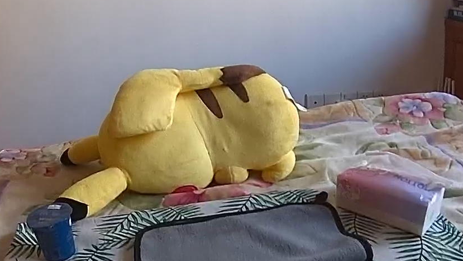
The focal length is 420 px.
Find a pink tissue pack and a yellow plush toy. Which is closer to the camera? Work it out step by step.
Pink tissue pack: at (390, 195), depth ≈ 57.1 cm
Yellow plush toy: at (197, 134), depth ≈ 75.1 cm
Comparison: 57.1 < 75.1
Closer: pink tissue pack
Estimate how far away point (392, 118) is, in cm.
102.7
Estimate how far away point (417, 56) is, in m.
1.80
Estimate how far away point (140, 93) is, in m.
0.70
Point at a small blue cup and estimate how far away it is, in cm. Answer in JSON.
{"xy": [51, 232], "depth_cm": 53.0}
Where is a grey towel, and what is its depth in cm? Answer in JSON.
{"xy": [251, 251], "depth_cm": 53.7}
